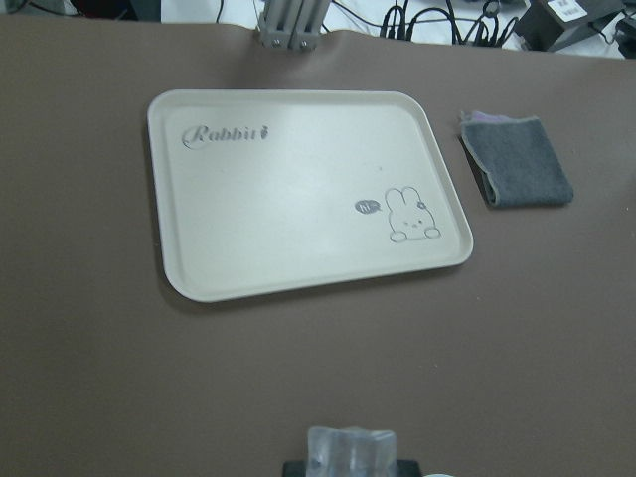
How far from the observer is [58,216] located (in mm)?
382

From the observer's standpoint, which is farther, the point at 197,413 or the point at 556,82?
the point at 556,82

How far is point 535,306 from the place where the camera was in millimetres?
486

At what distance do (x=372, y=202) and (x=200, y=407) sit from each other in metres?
0.256

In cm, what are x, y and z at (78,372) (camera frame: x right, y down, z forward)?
(-17.7, 9.6, 33.9)

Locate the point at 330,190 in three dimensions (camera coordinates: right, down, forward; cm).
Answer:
(1.2, -5.2, 47.1)

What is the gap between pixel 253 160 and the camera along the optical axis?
0.459 metres

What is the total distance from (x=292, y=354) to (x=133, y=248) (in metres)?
0.160

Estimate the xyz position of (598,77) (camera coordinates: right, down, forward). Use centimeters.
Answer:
(42.9, -25.1, 70.4)

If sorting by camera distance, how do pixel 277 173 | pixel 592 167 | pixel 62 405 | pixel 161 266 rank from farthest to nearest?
pixel 592 167, pixel 277 173, pixel 161 266, pixel 62 405

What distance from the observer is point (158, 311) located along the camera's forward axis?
37.3cm

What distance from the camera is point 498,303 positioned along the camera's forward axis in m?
0.474

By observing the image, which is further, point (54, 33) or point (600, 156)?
point (600, 156)

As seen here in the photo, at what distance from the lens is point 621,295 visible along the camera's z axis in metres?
0.529

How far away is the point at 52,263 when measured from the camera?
0.365m

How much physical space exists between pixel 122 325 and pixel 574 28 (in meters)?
0.919

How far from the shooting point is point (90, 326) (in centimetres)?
35.5

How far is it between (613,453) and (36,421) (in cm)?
50.0

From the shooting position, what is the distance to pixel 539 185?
55.0 cm

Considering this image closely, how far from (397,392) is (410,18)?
1.913 feet

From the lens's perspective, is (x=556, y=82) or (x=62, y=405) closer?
(x=62, y=405)

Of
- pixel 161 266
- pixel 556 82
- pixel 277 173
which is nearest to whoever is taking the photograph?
pixel 161 266

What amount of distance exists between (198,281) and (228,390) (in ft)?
0.304
